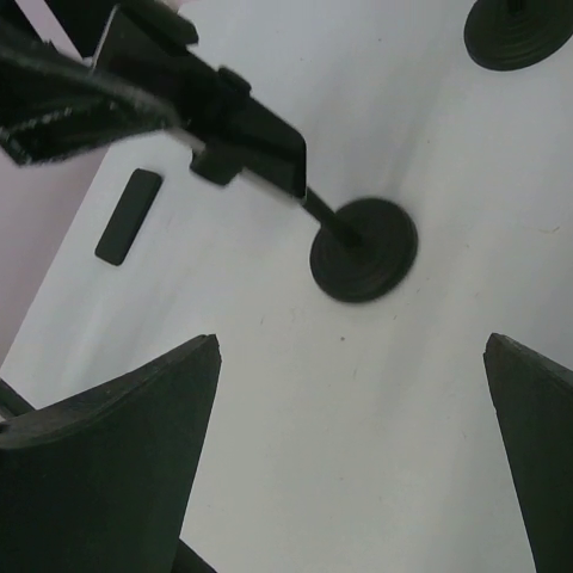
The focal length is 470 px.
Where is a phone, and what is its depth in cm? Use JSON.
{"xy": [139, 196], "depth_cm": 68.6}
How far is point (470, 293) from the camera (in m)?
0.404
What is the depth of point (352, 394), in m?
0.428
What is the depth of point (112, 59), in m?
0.246
